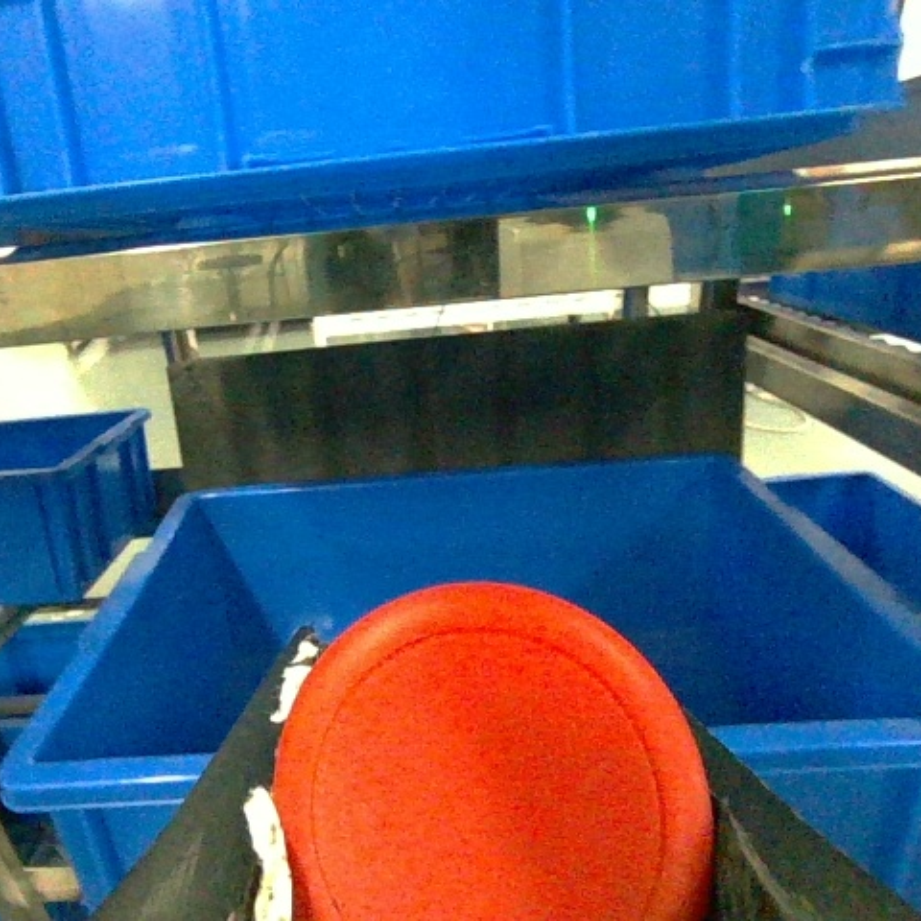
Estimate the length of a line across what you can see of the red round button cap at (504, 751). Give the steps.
Actual size ≈ 3.6 cm
Endpoints: (277, 751), (699, 751)
Size in the image = 699 - 277 = 422 px
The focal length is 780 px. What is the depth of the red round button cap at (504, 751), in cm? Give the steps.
Distance = focal length × actual size / size in the image = 780 × 3.6 / 422 = 6.7 cm
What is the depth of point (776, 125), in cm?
28.8
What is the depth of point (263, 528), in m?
0.642
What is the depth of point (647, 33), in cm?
29.5
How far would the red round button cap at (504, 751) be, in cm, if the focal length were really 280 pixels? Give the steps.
Distance = focal length × actual size / size in the image = 280 × 3.6 / 422 = 2.4 cm
